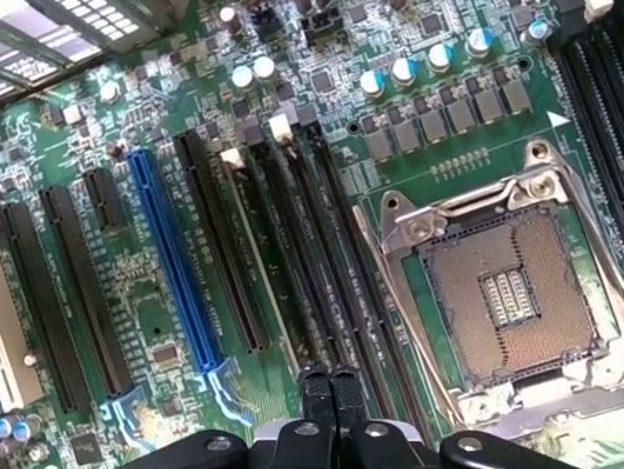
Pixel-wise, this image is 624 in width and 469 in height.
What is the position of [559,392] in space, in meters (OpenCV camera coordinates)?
(0.088, 0.056, 0.196)

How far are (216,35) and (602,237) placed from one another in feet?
0.539

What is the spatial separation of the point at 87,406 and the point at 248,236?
10.1 cm

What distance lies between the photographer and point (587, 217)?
195 mm

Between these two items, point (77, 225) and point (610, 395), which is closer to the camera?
point (610, 395)

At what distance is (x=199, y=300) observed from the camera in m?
0.213

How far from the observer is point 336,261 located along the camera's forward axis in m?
0.207

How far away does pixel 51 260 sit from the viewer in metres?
0.224

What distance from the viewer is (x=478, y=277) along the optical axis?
7.98 inches

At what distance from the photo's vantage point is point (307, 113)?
0.629 feet

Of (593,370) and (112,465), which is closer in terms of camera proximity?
(593,370)

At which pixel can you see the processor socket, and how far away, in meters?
(508, 298), 0.203 meters

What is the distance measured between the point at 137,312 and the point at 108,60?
105 millimetres

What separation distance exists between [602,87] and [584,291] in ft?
0.240

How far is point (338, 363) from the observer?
207 millimetres

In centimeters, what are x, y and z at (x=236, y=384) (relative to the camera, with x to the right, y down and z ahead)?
(-3.0, 6.0, 21.5)

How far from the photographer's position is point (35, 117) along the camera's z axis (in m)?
0.224
